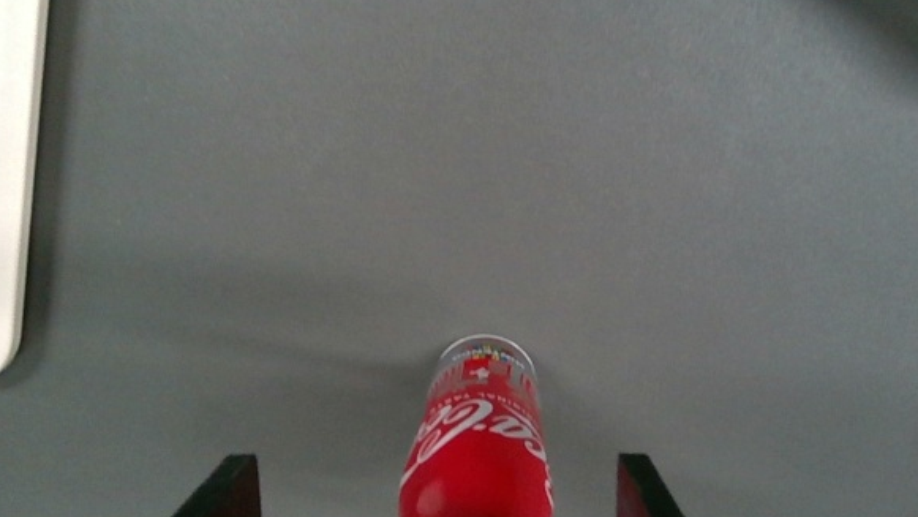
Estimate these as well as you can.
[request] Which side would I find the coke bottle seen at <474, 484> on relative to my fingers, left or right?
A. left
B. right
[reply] B
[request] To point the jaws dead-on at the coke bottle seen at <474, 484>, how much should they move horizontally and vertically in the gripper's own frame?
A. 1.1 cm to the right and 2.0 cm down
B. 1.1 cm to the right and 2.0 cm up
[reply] A
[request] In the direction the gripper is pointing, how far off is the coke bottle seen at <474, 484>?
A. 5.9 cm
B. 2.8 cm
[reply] B
